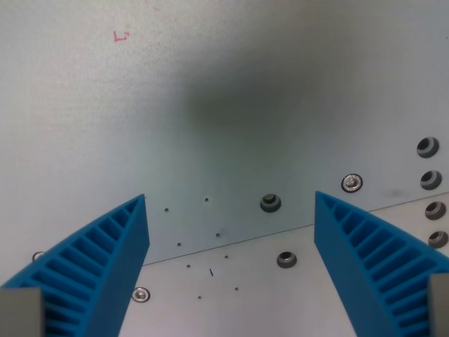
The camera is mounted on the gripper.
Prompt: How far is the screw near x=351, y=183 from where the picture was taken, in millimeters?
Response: 365 millimeters

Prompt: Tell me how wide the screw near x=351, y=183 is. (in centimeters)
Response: 1.7 centimeters

